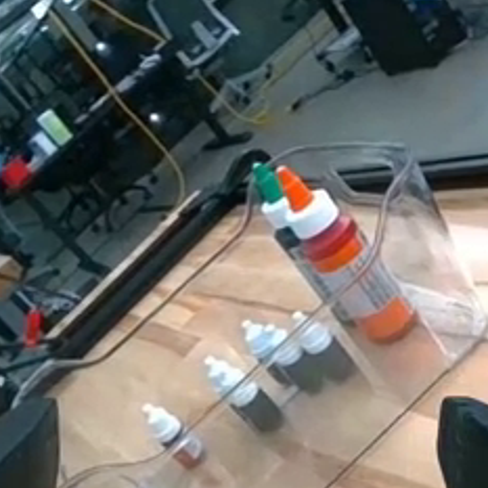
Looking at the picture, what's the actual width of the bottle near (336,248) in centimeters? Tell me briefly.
In reality, the bottle near (336,248) is 3.2 cm wide.

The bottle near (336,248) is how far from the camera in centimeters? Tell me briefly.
In this image, the depth of the bottle near (336,248) is roughly 38.0 cm.

